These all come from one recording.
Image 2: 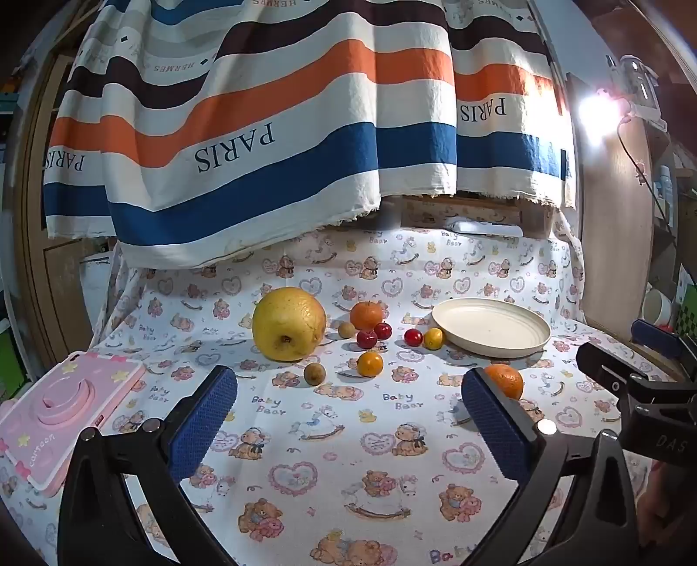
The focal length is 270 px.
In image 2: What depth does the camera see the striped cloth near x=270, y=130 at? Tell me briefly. Estimated at 31.7cm.
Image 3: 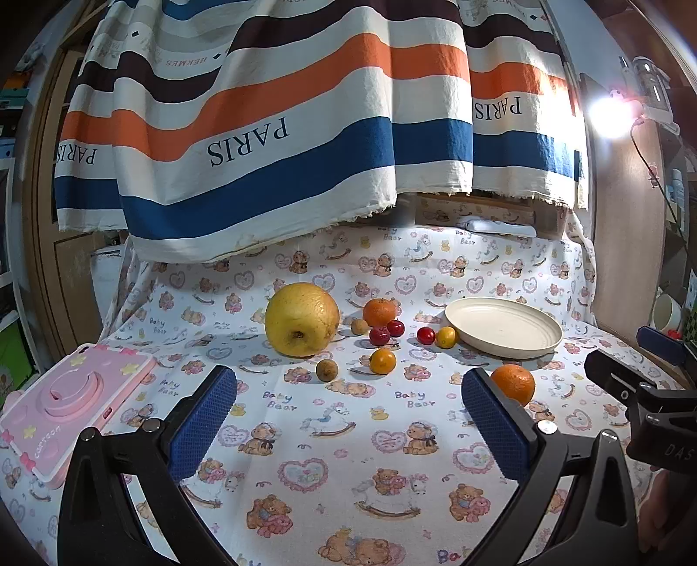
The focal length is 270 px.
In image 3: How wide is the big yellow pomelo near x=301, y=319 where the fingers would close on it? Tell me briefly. roughly 8.7cm
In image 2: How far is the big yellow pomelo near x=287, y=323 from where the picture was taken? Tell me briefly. It's 28.3cm away.
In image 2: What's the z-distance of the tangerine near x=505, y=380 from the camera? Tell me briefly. Roughly 20.6cm from the viewpoint.
